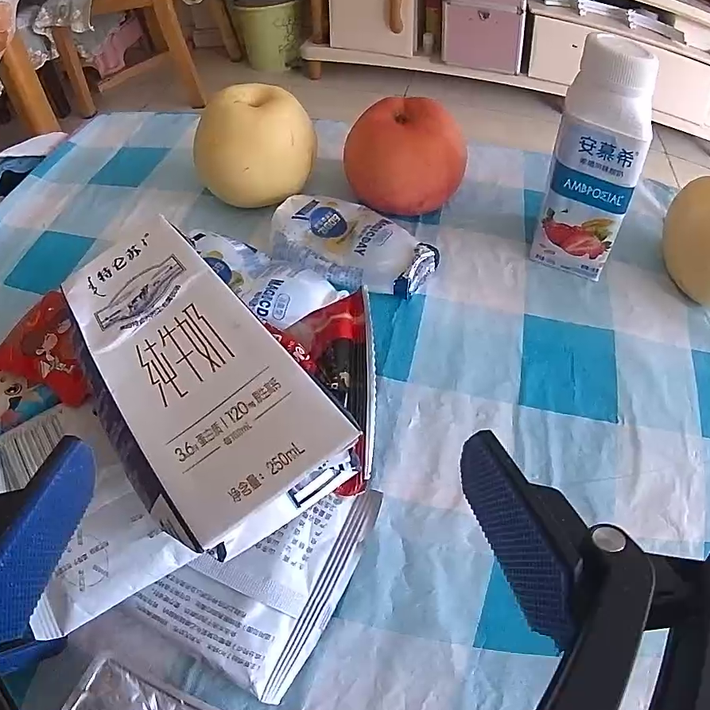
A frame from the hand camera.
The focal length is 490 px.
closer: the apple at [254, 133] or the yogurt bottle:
The yogurt bottle.
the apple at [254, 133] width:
8 cm.
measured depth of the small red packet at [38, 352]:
21 cm.
